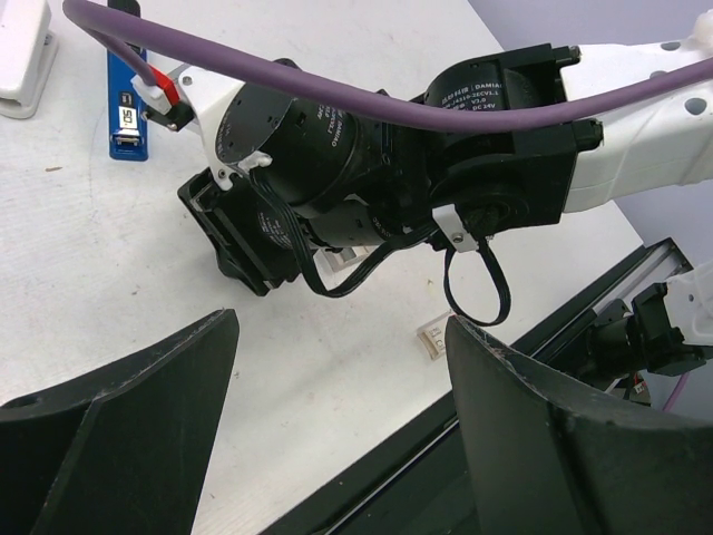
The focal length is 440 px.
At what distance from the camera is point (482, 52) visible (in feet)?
2.367

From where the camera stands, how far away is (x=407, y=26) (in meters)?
0.666

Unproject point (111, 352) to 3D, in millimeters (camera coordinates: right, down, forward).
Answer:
(-187, 62, 336)

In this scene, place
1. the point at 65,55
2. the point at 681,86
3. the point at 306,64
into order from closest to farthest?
the point at 681,86
the point at 65,55
the point at 306,64

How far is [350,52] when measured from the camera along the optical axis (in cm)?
58.7

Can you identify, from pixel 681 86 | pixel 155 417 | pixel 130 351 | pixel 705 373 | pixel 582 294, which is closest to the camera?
pixel 155 417

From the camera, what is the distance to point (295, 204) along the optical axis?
0.218m

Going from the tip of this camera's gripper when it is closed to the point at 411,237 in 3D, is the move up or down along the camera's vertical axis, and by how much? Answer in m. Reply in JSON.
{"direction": "up", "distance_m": 0.035}

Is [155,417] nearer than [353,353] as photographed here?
Yes

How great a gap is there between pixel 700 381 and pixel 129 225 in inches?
29.63

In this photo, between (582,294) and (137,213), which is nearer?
(137,213)

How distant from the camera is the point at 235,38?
0.515 meters

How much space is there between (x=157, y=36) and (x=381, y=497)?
37.4cm

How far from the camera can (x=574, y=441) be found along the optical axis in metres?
0.060

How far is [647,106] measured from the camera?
0.575 feet

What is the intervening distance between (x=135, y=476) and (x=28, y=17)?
1.470 ft

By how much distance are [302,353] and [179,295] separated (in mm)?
118

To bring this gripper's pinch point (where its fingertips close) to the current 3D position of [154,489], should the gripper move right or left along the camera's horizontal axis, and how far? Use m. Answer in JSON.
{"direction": "left", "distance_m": 0.037}

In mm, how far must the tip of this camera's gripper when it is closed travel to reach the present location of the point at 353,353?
274

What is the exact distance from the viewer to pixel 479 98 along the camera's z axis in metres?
0.196

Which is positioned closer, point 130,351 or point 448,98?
point 448,98

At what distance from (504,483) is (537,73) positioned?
0.588ft

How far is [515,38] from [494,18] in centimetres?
5.5

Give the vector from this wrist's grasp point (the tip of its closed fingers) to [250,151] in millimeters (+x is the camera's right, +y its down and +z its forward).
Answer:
(-40, -70, 40)

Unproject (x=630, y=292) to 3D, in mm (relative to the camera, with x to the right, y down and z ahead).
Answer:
(401, 29, 631)

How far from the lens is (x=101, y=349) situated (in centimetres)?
33.4

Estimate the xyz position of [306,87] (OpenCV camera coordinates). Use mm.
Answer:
(-15, -59, 139)
